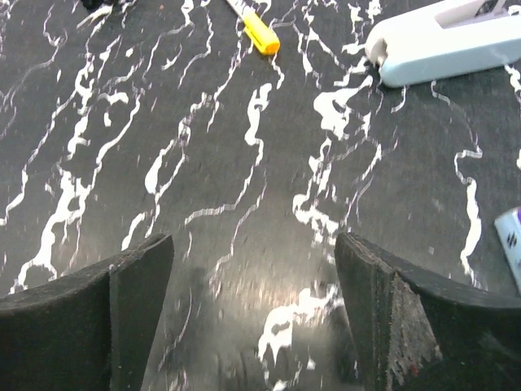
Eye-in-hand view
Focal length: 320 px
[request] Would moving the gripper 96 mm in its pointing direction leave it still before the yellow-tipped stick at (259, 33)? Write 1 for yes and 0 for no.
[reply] 1
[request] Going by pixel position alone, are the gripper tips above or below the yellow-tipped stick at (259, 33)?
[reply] below
